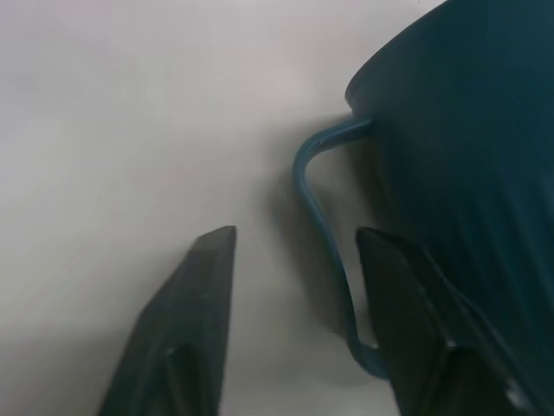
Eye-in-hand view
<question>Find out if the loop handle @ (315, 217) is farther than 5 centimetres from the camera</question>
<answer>Yes.</answer>
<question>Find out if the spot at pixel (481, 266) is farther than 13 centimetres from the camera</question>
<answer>No.</answer>
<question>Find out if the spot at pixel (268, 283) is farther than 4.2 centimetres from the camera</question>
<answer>Yes.</answer>
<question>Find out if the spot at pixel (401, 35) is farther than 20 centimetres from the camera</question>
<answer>No.</answer>
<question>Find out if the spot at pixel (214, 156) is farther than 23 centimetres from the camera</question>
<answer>No.</answer>
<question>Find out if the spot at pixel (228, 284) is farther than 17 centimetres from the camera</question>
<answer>No.</answer>
